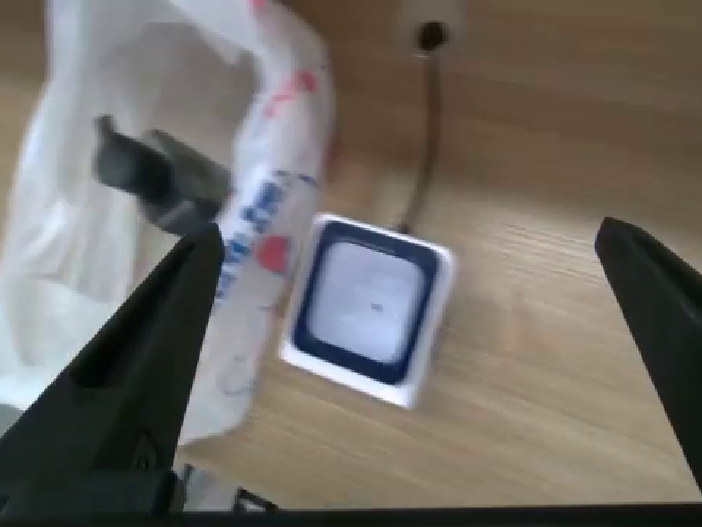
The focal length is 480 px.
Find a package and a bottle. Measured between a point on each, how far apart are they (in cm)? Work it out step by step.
Package: at (204, 70), depth ≈ 40.7 cm
Bottle: at (177, 182), depth ≈ 30.3 cm
Difference across the image ≈ 11.5 cm
Depth difference = 40.7 - 30.3 = 10.4 cm
Total distance = √(difference across the image² + depth difference²) = √(11.5² + 10.4²) = 15.5 cm
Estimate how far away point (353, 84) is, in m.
0.397
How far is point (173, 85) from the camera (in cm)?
39.7
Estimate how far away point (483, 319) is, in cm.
34.5
